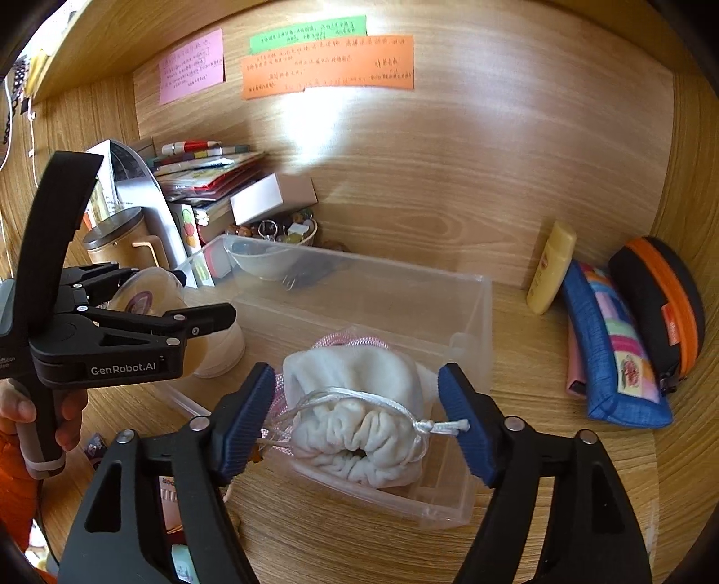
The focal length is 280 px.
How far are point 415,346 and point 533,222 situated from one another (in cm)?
19.2

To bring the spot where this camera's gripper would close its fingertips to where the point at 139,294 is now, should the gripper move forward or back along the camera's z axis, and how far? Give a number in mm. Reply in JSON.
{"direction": "forward", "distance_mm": 22}

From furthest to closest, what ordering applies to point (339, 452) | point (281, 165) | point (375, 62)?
1. point (281, 165)
2. point (375, 62)
3. point (339, 452)

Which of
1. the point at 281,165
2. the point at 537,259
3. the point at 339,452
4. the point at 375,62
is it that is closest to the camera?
the point at 339,452

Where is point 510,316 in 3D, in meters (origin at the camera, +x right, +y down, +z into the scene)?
(0.168, 0.019, 0.268)

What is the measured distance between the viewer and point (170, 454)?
0.06m

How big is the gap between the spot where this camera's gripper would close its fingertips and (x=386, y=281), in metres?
0.10

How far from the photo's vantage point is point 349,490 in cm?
8.8

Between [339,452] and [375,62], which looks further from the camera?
[375,62]

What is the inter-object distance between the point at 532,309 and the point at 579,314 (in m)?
0.08

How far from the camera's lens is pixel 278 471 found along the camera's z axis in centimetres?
15.5

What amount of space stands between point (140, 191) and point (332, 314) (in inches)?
10.74

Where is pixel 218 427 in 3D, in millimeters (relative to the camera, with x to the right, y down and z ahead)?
(-41, 39, 70)

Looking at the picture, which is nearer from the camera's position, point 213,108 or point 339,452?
point 339,452

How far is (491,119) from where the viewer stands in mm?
207

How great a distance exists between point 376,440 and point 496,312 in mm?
234

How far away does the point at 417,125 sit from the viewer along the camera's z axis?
23.8 centimetres

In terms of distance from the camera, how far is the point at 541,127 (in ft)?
0.62

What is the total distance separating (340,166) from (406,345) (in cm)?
20.8

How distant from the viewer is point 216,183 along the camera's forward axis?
9.54 inches

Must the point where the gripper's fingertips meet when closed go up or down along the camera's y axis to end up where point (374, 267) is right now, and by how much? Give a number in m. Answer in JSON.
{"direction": "up", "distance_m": 0.060}

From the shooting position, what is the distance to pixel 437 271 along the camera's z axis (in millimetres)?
198

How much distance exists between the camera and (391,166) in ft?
0.90

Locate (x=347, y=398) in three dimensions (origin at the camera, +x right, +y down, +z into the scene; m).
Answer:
(-0.003, 0.039, 0.106)

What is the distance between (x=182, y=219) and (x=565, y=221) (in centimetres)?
43.1

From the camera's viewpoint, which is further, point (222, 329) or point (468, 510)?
point (222, 329)

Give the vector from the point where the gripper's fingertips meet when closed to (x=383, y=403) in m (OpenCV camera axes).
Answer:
(0.010, 0.003, -0.029)
